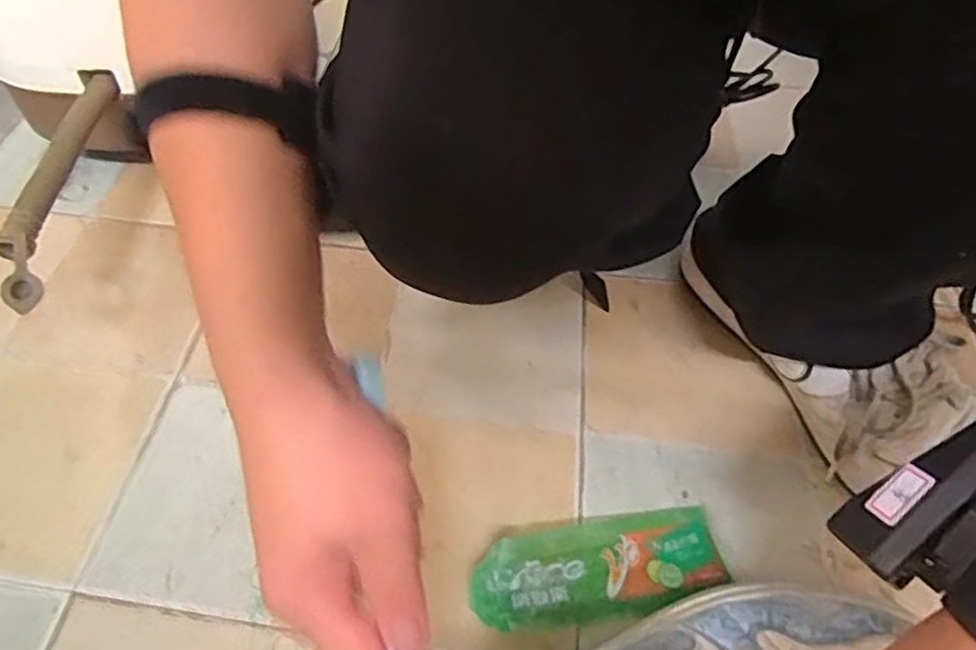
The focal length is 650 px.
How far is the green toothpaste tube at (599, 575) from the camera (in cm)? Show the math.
Edge pixels: (468, 589), (720, 554)
Actual size ≈ 15.0 cm
Size in the image = √((720 - 468)² + (589 - 554)²) = 254 px
Distance from the camera = focal length · actual size / size in the image = 650 · 15.0 / 254 = 38.4 cm
